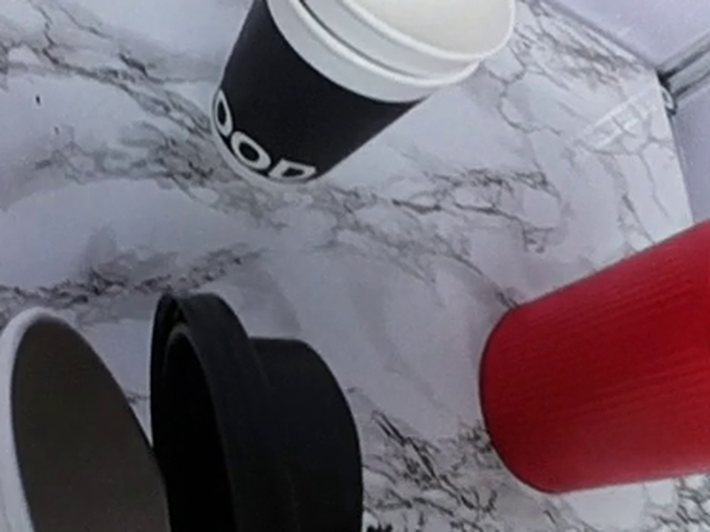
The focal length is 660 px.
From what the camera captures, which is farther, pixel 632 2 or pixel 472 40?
pixel 632 2

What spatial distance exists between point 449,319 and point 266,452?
9.66 inches

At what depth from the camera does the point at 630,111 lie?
49.2 centimetres

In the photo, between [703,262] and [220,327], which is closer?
[220,327]

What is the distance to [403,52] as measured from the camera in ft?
0.63

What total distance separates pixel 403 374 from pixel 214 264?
9.9cm

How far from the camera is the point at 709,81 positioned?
56.6 cm

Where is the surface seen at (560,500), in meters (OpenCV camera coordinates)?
(0.109, 0.123, 0.321)

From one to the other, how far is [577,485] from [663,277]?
114 mm

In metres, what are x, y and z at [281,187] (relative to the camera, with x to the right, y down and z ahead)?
(-0.034, -0.036, 0.300)

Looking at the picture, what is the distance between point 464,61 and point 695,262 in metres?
0.12

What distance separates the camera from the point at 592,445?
267 mm

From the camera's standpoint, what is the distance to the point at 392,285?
0.31 metres

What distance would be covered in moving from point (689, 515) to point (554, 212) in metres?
0.22

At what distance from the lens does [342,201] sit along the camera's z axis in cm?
31.6

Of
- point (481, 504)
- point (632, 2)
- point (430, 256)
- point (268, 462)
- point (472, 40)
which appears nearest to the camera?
point (268, 462)

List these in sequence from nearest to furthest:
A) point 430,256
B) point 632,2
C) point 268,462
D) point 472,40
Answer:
point 268,462 → point 472,40 → point 430,256 → point 632,2

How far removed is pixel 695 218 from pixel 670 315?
15.36 inches

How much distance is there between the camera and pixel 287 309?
281mm

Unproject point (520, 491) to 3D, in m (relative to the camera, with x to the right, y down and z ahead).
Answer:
(0.083, 0.112, 0.310)

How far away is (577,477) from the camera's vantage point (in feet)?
0.94

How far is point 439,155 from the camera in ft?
1.18

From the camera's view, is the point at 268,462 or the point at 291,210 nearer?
the point at 268,462
